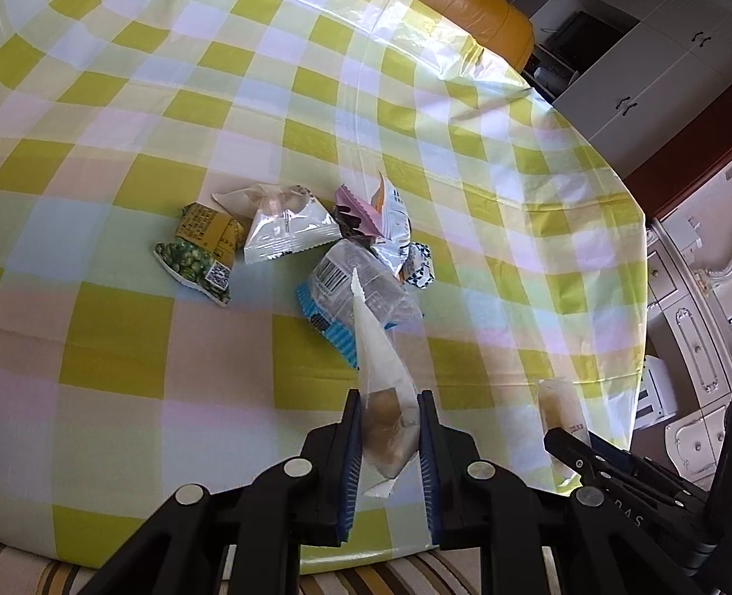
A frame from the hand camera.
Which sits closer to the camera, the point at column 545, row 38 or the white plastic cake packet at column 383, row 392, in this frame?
The white plastic cake packet at column 383, row 392.

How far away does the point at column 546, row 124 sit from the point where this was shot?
0.518 metres.

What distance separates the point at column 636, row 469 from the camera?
0.172 metres.

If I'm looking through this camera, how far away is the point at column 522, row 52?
1.191 metres.

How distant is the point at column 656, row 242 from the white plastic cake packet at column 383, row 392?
1.645 metres.

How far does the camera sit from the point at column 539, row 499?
0.064 metres.

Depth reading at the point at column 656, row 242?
1.144 metres.

